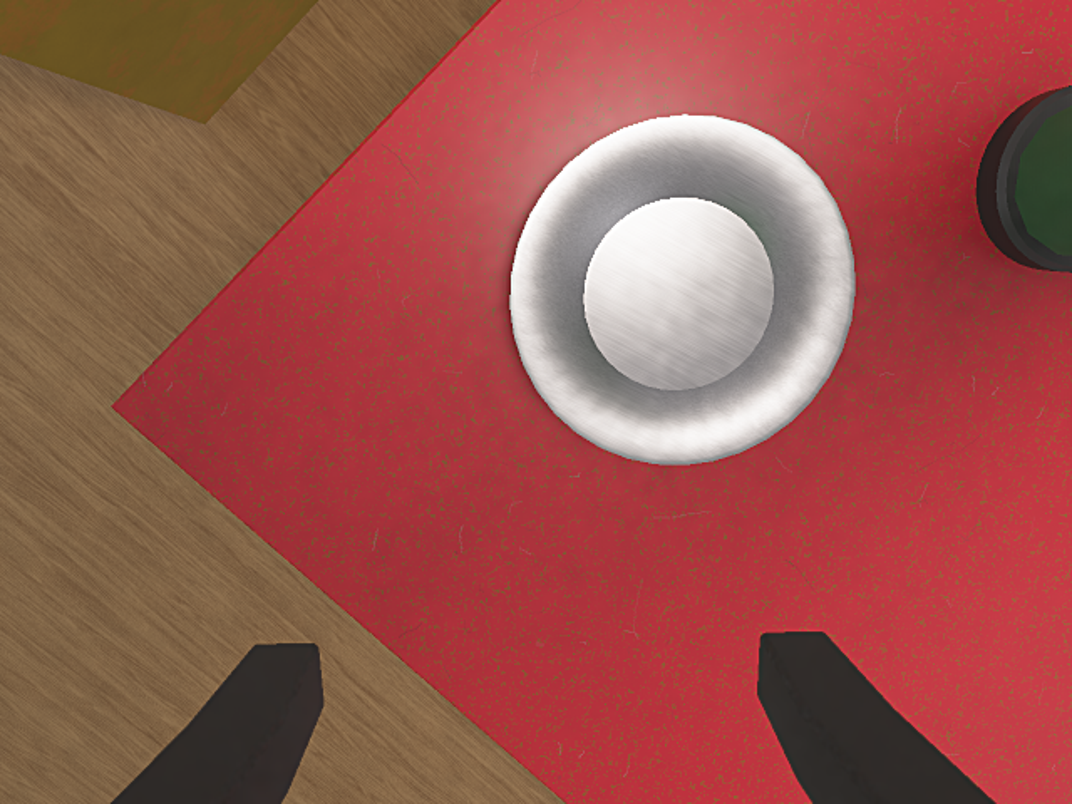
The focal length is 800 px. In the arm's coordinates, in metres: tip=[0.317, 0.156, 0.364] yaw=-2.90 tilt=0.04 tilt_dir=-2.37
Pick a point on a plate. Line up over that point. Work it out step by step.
Plate: at (682, 290)
Spot straight below the gripper: (511, 349)
Gap right in the image ≈ 0.087 m
Gap up in the image ≈ 0.028 m
Image right, in the arm's axes = (cos(yaw), sin(yaw)) = (cos(-2.90), sin(-2.90)) = (-0.971, -0.239)
Image up, in the arm's axes = (-sin(yaw), cos(yaw)) = (0.239, -0.971)
Move = gap right × image right + gap up × image up = 0.087 × (-0.971, -0.239) + 0.028 × (0.239, -0.971) = (-0.078, -0.048) m
Goal = tip + move = (0.317, 0.156) + (-0.078, -0.048) = (0.239, 0.108) m
Length of the move = √((-0.078)² + (-0.048)²) = 0.092 m
Lined up before the move (within 0.02 m)? 0.092 ≥ 0.02, so no
